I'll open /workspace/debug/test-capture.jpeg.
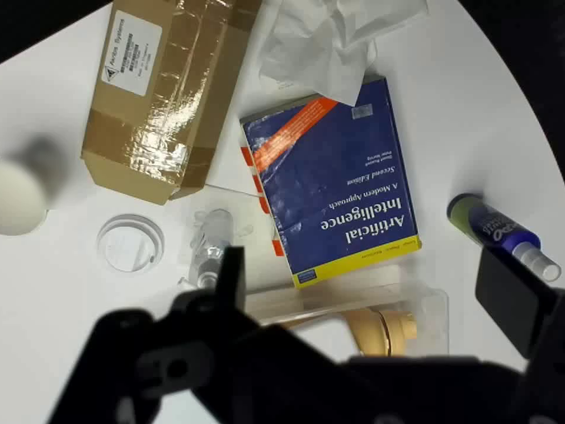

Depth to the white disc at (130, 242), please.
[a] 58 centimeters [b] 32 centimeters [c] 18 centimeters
a
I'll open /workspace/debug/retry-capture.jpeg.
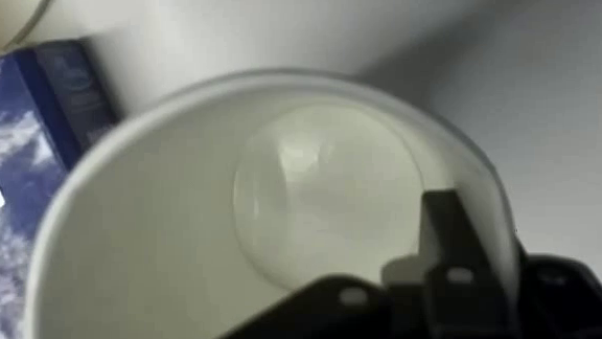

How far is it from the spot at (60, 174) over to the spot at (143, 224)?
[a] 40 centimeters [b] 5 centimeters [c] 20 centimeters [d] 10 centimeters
b
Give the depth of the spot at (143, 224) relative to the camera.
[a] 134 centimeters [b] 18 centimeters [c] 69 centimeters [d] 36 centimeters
b
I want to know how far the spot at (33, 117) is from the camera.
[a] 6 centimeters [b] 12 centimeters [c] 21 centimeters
c
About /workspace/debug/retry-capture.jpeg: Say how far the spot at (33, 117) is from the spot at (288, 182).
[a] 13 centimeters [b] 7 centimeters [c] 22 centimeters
b
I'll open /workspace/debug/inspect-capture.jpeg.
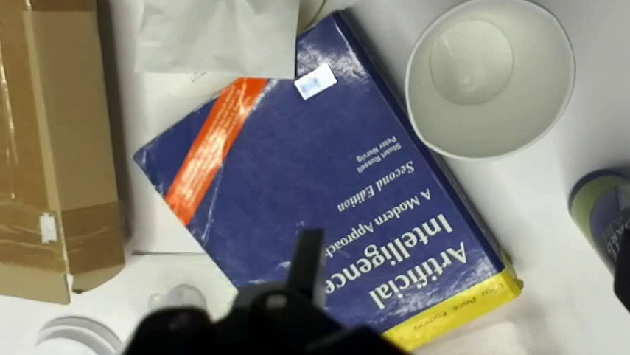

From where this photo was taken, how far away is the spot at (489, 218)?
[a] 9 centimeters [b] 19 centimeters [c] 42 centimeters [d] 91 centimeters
c
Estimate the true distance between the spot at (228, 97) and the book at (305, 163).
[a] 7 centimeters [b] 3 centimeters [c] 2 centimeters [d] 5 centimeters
a
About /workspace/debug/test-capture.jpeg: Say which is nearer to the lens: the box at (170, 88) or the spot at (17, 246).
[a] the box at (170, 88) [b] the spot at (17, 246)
a
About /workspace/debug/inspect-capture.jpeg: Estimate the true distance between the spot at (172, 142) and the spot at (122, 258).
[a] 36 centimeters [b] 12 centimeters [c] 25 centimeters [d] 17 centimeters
b
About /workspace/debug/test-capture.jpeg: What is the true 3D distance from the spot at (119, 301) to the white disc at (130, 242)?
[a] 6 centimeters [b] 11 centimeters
b
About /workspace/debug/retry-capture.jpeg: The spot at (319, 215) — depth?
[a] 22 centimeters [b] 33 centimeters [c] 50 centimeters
a
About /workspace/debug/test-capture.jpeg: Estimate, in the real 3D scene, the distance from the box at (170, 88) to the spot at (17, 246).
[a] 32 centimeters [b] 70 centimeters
a
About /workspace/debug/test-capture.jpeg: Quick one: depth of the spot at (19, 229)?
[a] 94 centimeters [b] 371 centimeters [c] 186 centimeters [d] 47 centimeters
d
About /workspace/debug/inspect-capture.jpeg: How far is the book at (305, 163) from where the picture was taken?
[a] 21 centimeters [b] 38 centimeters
b
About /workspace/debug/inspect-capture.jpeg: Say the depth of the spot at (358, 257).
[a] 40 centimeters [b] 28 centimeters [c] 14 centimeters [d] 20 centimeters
a
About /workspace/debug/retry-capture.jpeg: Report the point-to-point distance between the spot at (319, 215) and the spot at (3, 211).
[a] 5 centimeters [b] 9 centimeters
b
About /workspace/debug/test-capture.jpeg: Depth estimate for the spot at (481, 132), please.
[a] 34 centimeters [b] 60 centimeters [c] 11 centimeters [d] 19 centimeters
b
